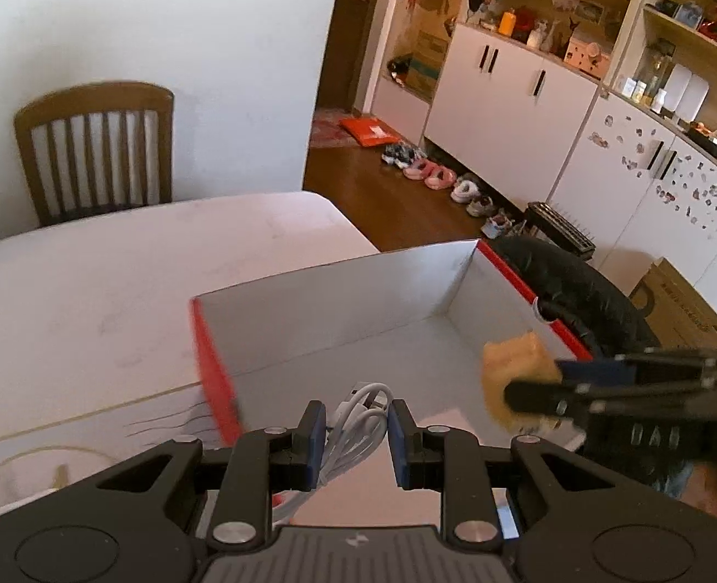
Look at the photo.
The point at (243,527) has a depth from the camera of 0.2 ft.
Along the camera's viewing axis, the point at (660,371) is 0.6 ft out.
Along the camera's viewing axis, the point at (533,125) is 5.9 ft out.
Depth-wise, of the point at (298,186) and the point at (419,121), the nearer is the point at (298,186).
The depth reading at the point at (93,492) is 0.2 ft.
